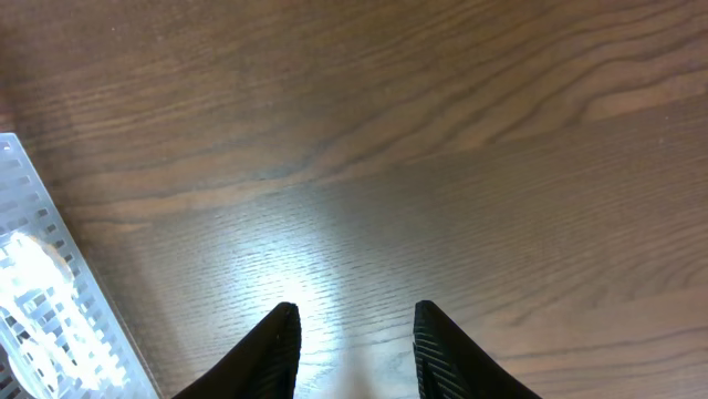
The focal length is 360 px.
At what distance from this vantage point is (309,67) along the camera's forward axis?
10.53 inches

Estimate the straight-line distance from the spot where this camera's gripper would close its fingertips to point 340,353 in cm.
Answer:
27.4

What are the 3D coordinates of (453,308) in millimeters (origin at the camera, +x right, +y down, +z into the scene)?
(95, 103, 333)

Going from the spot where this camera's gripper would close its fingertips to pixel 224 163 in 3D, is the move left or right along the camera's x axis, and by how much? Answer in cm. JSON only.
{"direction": "left", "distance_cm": 10.1}

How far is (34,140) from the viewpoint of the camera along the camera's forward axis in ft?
0.909

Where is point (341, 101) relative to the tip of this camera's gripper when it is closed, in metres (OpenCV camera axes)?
(-0.007, -0.109, 0.181)

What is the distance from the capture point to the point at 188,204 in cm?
29.6

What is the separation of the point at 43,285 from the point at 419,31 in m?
0.346

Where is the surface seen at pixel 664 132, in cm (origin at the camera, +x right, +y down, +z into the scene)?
(25.5, -5.3, 28.9)

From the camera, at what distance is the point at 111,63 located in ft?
0.862

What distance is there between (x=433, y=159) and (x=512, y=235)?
0.101 m

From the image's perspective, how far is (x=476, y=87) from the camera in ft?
0.901

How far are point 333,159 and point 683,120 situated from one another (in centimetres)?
28.4

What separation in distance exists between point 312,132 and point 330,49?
63 mm

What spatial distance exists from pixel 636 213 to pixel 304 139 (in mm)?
293

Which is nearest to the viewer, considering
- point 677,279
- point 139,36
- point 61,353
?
point 139,36

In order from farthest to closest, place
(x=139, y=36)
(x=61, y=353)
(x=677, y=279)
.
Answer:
(x=677, y=279) → (x=61, y=353) → (x=139, y=36)

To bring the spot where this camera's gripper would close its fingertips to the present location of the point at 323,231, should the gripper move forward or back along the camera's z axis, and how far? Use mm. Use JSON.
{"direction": "forward", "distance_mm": 211}

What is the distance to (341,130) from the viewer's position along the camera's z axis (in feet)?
0.924

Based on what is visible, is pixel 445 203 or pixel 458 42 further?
pixel 445 203

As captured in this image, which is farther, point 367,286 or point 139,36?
point 367,286

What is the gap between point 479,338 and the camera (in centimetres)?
34.3

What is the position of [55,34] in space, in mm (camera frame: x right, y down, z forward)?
(-213, -117, 256)

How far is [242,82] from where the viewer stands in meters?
0.269

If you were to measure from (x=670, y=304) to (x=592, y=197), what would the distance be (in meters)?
0.145

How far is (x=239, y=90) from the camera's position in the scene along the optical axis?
27.1cm

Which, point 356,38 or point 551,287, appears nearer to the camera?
point 356,38
